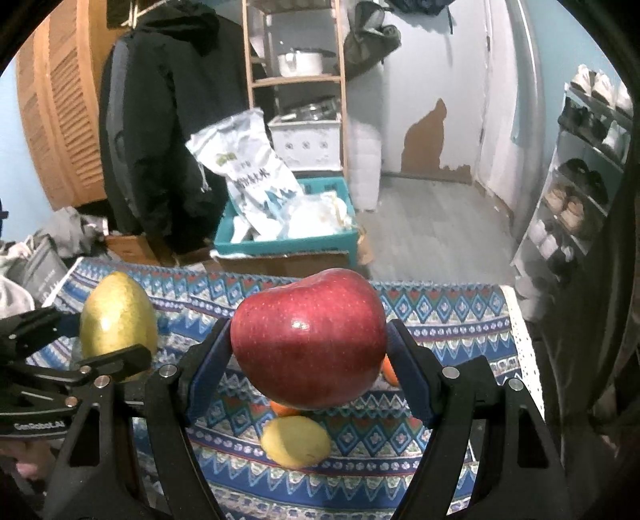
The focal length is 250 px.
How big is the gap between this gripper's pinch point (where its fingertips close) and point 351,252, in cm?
47.5

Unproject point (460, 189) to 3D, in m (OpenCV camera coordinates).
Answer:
(1.023, -0.471, 1.405)

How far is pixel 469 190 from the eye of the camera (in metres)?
1.400

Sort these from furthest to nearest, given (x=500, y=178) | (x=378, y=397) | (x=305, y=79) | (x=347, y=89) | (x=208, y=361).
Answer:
(x=500, y=178) → (x=347, y=89) → (x=305, y=79) → (x=378, y=397) → (x=208, y=361)

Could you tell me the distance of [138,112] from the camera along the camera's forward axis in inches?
17.82

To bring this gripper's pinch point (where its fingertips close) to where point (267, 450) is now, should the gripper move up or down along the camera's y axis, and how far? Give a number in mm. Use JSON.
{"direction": "down", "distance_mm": 177}

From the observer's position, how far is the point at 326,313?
8.5cm

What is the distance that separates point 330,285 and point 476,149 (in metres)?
1.833

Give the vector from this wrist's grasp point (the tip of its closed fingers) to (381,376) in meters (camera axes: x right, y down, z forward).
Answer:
(0.102, 0.132, 0.186)

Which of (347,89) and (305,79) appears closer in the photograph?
(305,79)

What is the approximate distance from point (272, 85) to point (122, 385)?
3.539 ft

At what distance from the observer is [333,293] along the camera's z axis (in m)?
0.091

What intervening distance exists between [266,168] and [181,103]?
31.8 centimetres

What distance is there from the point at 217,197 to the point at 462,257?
1014mm

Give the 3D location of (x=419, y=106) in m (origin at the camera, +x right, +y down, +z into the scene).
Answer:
(0.675, -0.937, 1.196)

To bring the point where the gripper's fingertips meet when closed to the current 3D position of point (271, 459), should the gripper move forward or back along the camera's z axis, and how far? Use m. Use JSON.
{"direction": "forward", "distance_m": 0.103}

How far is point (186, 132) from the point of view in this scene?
1.799ft

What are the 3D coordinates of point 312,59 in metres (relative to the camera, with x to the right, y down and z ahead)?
(0.010, -0.618, 0.582)

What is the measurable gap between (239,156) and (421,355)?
0.628 metres

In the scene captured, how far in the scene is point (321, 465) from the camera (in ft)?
0.736

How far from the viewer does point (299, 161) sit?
2.431 feet

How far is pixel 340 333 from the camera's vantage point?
0.082 metres

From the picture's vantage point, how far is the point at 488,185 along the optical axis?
1.318 metres

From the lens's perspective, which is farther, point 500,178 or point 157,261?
point 500,178

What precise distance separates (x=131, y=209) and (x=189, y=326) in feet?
1.860

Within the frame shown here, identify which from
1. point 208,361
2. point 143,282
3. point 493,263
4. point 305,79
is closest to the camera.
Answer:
point 208,361

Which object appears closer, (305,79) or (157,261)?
(305,79)
